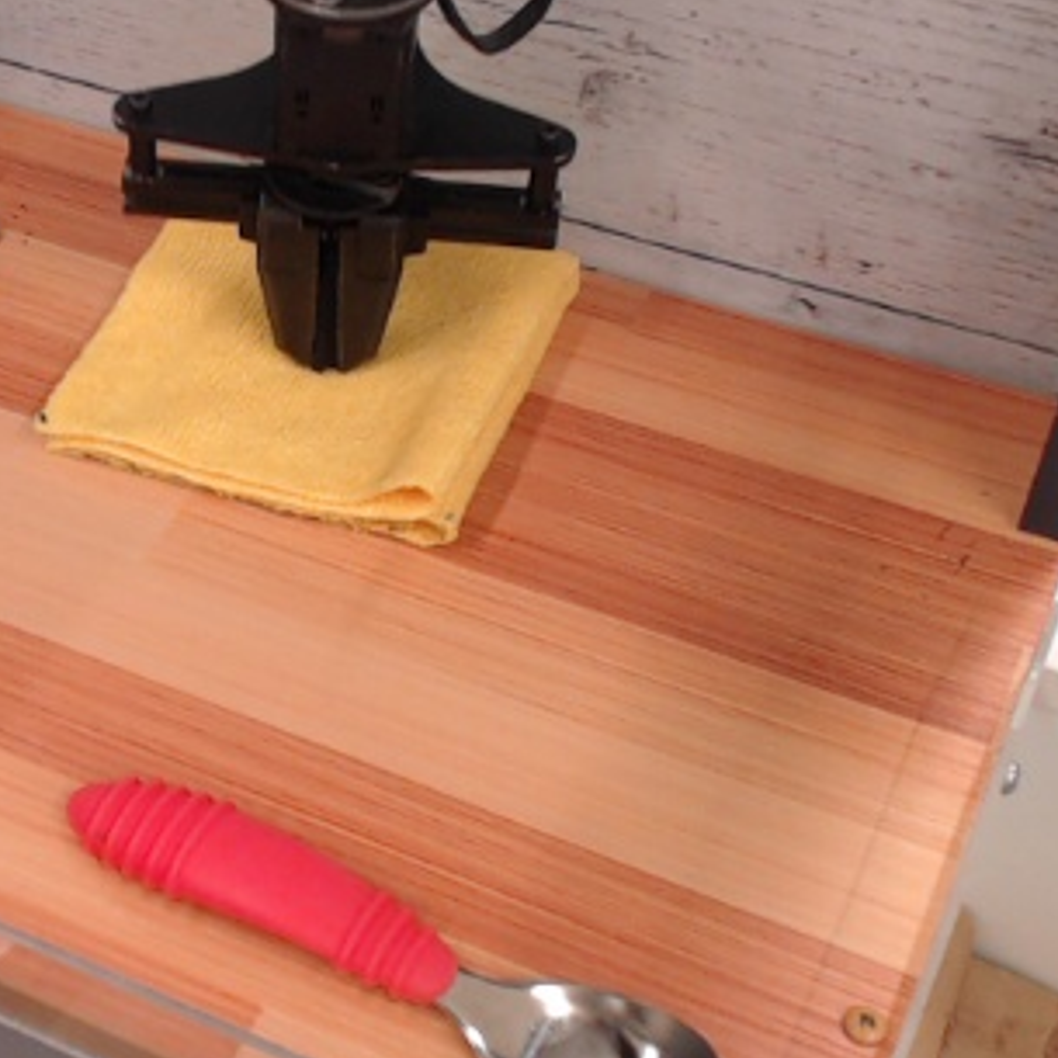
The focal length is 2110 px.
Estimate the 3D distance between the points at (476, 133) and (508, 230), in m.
0.027
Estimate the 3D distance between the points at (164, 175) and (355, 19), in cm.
7.7
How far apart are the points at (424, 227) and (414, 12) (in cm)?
6.8
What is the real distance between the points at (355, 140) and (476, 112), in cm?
3.2
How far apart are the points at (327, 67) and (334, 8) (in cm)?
2.2
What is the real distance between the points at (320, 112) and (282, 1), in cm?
3.3
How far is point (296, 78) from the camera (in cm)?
45.0
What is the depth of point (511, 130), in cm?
47.1
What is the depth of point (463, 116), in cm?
47.4
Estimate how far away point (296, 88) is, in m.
0.453
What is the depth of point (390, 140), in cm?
46.1
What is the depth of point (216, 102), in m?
0.477
